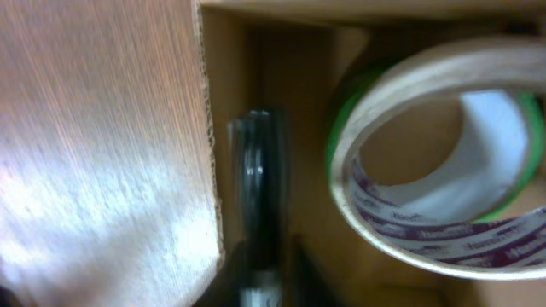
> How far apart are the fingertips and the tape roll at 484,250 (cm)?
approx 8.5 centimetres
